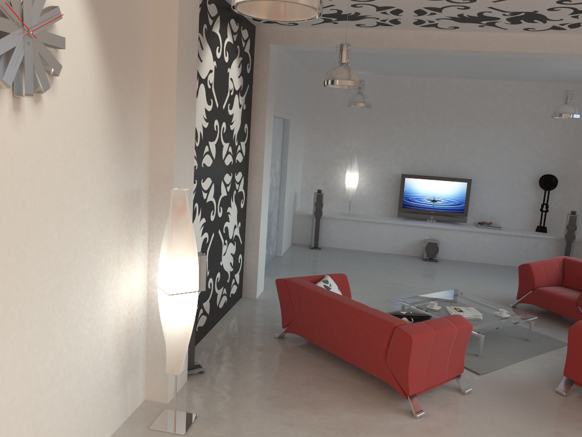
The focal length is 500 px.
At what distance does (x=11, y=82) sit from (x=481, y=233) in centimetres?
894

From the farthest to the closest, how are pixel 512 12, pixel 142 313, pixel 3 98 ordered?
pixel 512 12
pixel 142 313
pixel 3 98

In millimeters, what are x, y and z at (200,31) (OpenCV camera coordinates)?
(-816, -1685, 4535)

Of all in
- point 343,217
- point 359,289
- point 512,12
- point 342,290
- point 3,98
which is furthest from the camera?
point 343,217

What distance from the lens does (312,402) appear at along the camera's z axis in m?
4.24

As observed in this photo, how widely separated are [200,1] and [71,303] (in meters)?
2.90

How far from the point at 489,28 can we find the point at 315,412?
4.42 meters

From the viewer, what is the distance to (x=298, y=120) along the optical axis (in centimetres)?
972

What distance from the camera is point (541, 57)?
5.98 m

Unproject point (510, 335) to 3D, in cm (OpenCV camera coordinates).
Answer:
(263, 140, 603)

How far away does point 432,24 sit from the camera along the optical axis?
5539mm

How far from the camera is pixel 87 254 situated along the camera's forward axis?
310 centimetres

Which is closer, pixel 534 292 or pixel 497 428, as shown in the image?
pixel 497 428

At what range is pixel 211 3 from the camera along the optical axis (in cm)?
473

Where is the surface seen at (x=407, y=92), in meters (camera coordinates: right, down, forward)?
(2.34, -2.53, 10.13)

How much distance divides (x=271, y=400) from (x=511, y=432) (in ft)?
6.32

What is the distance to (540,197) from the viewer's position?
9.95 metres

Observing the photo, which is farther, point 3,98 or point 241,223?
point 241,223

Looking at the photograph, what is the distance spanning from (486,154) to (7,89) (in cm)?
931

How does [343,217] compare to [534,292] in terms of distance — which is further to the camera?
[343,217]

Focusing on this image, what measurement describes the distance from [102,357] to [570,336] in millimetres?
4043

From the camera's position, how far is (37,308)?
269 centimetres

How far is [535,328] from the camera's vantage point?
6373 millimetres
